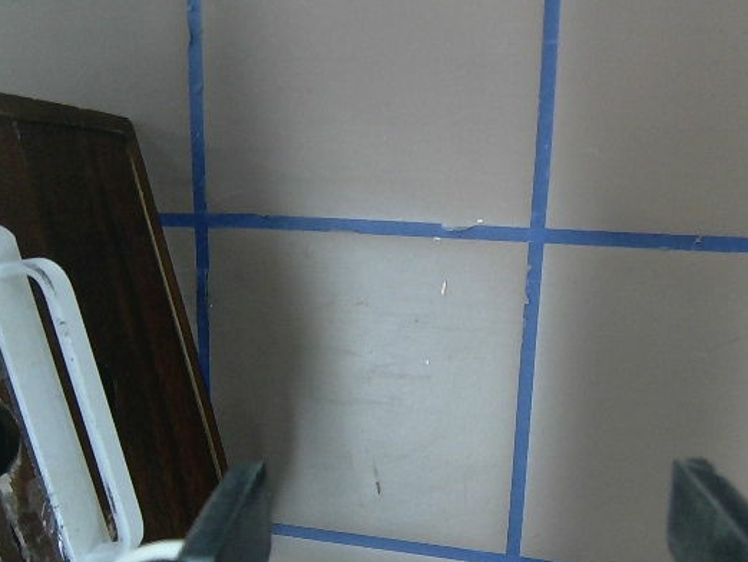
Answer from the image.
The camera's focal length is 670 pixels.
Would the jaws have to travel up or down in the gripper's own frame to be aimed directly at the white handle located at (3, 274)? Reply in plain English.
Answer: In the gripper frame, pointing straight at the white handle located at (3, 274) requires the gripper to move up.
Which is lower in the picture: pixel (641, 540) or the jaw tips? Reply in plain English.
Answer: In the picture, pixel (641, 540) appears lower than the jaw tips.
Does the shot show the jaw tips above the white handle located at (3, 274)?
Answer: No.
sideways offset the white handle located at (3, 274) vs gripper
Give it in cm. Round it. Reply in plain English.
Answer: The side offset from the fingertips to the white handle located at (3, 274) works out to 22 centimeters left.
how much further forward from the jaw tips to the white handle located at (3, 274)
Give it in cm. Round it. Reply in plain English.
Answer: The approach-axis offset between the TCP and the white handle located at (3, 274) is 17 centimeters.
